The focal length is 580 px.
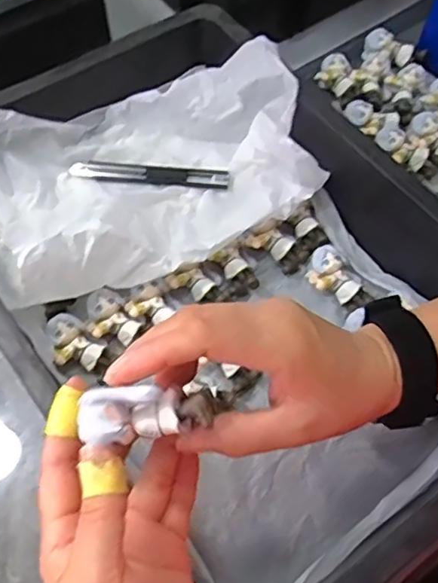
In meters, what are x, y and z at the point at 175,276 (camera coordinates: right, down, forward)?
(-0.035, -0.010, 0.467)

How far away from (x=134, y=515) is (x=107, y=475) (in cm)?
4.4

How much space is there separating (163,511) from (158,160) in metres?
0.34

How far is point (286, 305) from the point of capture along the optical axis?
27.3cm

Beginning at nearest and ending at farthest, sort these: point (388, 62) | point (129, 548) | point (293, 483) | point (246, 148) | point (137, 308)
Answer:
point (129, 548) < point (293, 483) < point (137, 308) < point (246, 148) < point (388, 62)

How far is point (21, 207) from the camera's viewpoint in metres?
0.50

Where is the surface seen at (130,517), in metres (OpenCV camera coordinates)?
(-0.042, 0.108, 0.265)

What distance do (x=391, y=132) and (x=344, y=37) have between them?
0.525 feet

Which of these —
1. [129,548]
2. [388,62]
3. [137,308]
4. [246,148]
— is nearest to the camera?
[129,548]

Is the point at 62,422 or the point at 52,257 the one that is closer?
the point at 62,422

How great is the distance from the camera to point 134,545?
0.26 m

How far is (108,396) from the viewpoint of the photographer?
25.3cm

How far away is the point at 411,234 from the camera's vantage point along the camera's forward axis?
0.47m

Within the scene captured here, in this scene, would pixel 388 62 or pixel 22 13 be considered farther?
pixel 388 62

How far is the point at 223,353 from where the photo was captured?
0.25m

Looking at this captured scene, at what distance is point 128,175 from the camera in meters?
0.52

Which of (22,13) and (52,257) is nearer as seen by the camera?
(52,257)

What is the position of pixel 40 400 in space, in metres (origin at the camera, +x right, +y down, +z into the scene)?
(-0.107, 0.066, 0.344)

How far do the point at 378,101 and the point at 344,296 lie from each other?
224 millimetres

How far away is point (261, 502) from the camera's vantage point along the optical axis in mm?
390

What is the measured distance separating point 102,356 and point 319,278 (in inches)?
7.14

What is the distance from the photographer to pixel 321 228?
0.50 meters

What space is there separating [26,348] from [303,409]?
185 mm
